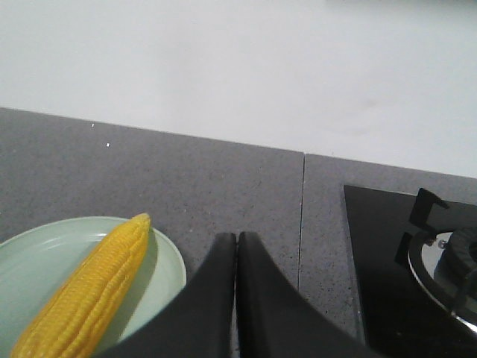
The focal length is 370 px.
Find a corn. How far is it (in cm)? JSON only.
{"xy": [67, 330], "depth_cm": 26.1}
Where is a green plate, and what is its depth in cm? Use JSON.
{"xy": [39, 257], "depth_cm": 37.4}
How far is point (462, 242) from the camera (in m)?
0.408
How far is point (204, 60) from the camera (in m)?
0.625
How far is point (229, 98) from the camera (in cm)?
65.0
